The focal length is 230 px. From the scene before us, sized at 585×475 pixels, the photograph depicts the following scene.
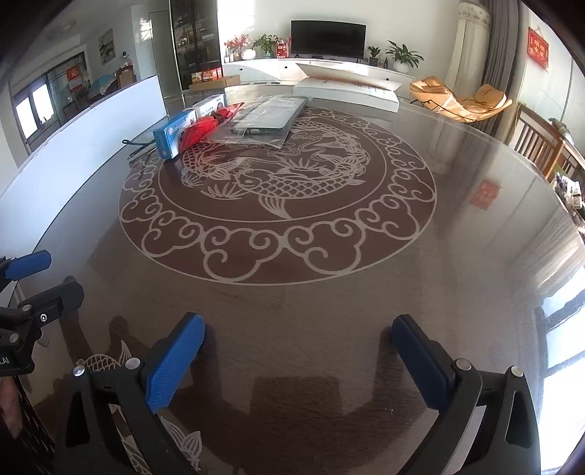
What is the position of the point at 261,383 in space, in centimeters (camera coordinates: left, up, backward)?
(1.7, -6.6, -9.7)

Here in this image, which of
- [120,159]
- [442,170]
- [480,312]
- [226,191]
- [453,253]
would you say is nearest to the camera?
[480,312]

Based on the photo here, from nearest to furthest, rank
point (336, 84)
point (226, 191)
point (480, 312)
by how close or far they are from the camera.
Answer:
point (480, 312) → point (226, 191) → point (336, 84)

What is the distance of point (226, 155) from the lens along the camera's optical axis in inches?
8.75

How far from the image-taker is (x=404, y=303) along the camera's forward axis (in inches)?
4.81

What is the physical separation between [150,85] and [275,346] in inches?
18.99

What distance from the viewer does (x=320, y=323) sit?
117 mm

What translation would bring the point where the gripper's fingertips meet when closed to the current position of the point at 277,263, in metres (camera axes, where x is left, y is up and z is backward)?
(0.013, 0.029, -0.010)

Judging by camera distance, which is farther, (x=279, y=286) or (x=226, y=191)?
(x=226, y=191)

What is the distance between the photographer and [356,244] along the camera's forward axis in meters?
0.149

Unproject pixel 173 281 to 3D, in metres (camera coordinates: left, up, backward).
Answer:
(0.080, -0.020, -0.131)

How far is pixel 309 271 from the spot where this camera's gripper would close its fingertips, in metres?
0.026

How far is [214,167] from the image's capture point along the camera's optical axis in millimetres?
207

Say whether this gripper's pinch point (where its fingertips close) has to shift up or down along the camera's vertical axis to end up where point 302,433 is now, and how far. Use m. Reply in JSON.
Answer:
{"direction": "down", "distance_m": 0.051}

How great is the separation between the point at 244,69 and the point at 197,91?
101.89 inches

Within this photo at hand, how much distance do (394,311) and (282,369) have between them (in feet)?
0.235

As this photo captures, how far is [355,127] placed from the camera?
272 millimetres

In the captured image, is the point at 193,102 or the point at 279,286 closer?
the point at 279,286

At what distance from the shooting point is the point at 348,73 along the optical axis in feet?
1.182

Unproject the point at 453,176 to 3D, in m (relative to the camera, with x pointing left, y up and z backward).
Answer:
(-0.188, 0.090, -0.212)

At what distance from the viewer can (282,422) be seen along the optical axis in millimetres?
85

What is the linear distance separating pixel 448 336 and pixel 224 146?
28.3cm

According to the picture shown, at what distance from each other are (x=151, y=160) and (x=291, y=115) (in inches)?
7.72

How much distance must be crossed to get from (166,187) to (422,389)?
0.816 feet

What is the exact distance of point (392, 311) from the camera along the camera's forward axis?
0.120 meters

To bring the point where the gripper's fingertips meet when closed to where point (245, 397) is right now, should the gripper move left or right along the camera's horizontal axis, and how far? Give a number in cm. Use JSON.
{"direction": "left", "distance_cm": 2.6}

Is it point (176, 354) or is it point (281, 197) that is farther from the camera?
point (281, 197)
